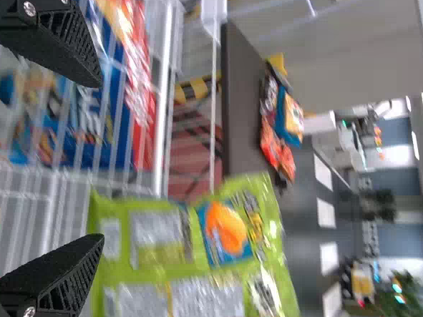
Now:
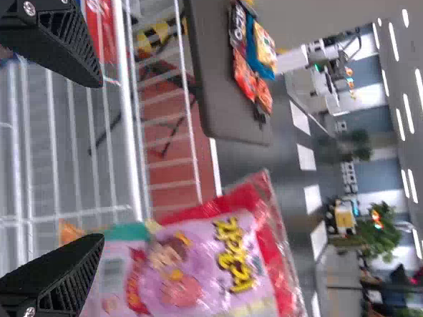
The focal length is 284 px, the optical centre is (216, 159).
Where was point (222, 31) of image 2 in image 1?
[253, 100]
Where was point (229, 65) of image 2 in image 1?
[256, 133]
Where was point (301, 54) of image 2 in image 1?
[329, 118]
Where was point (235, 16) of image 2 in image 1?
[268, 87]
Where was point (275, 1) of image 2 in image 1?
[307, 73]
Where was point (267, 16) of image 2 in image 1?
[299, 86]
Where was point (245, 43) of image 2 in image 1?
[275, 112]
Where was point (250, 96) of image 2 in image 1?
[274, 164]
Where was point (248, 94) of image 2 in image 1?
[271, 161]
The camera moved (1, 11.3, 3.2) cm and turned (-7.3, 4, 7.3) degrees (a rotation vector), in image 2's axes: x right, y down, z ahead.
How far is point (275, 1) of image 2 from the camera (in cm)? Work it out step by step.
Match in image 1: (307, 73)
Lens distortion: small
Corrected for the turn = (307, 73) rotated by (7.3, -4, -7.3) degrees = (275, 24)
Shift in y = 24 - 1 = 23 px
Pixels from centre = 24 - 159 = -135 px
Depth = (focal length × move down - pixels from centre × move ahead) / shift = (284 × 11.3 - (-135) × 3.2) / 23 = (3209.2 - (-432)) / 23 = 3641.2 / 23 = 158.3 cm
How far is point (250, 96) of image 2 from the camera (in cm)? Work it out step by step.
Match in image 1: (274, 164)
Lens distortion: small
Corrected for the turn = (274, 164) rotated by (7.3, -4, -7.3) degrees = (252, 122)
Shift in y = 122 - 96 = 26 px
Pixels from centre = 122 - 159 = -37 px
Depth = (focal length × move down - pixels from centre × move ahead) / shift = (284 × 11.3 - (-37) × 3.2) / 26 = (3209.2 - (-118.4)) / 26 = 3327.6 / 26 = 128.0 cm
